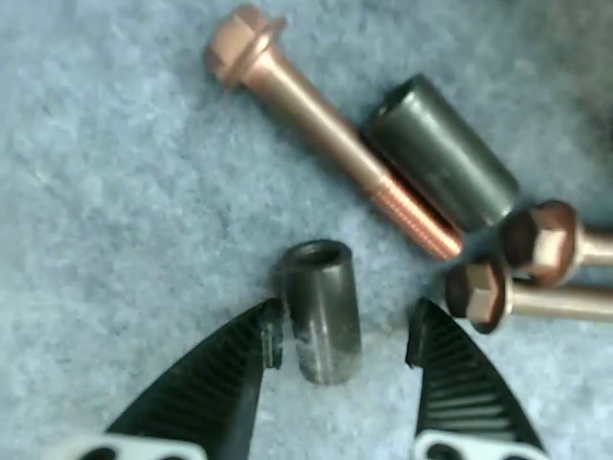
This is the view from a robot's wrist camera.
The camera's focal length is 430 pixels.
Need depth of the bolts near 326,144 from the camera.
about 96 millimeters
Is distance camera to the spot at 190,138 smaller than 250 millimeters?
yes
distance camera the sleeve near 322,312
about 107 millimeters
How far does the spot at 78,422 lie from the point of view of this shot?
about 135 millimeters
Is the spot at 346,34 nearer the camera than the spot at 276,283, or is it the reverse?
the spot at 346,34
